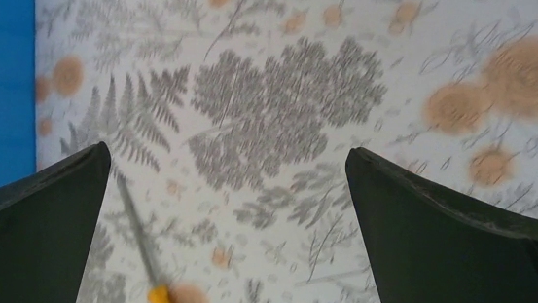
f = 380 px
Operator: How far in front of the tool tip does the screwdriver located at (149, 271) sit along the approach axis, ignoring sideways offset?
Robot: 1.6 centimeters
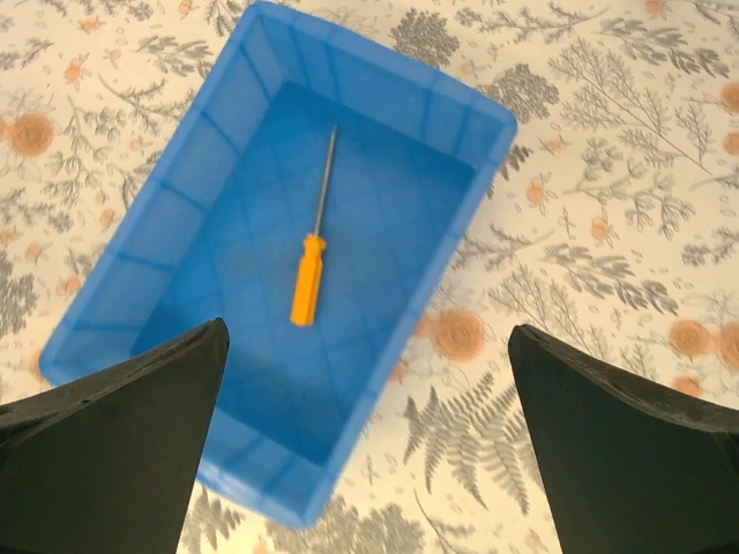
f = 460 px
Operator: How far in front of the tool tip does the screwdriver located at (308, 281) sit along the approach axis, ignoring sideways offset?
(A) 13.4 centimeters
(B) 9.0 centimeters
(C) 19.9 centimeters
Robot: A
